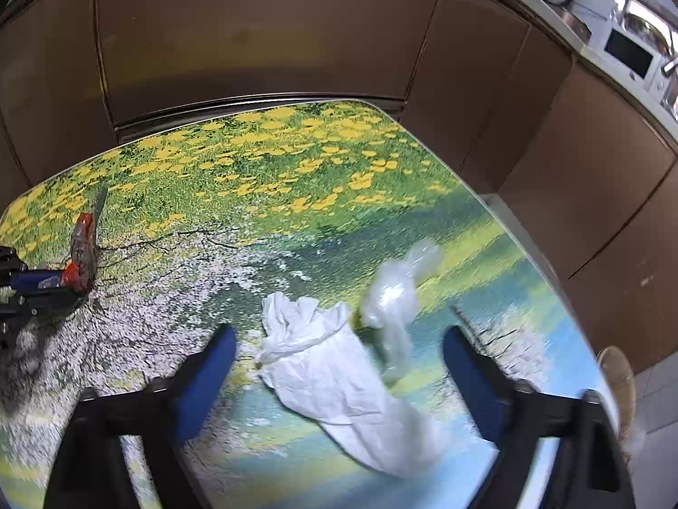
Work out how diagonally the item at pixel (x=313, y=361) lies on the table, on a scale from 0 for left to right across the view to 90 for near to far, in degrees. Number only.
52

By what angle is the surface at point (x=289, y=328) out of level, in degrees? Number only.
22

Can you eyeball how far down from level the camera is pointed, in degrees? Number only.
53

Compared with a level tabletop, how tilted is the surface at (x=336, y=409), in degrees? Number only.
31

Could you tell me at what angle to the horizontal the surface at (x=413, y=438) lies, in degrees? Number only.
1

